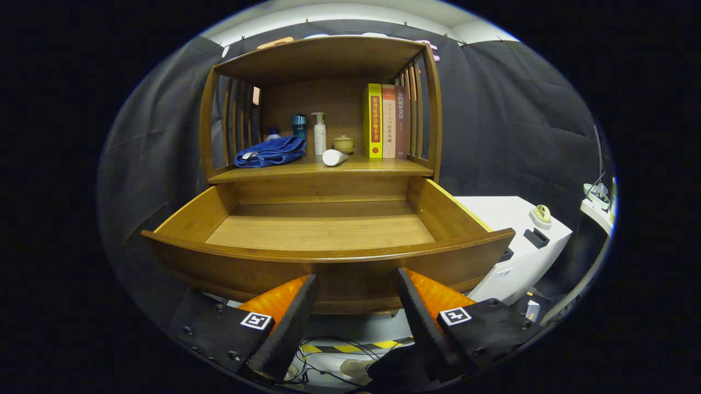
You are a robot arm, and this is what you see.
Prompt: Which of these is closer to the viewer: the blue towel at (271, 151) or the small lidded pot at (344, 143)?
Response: the blue towel

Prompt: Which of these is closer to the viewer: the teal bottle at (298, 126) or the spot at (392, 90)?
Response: the spot at (392, 90)

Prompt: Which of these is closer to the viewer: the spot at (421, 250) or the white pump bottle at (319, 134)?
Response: the spot at (421, 250)

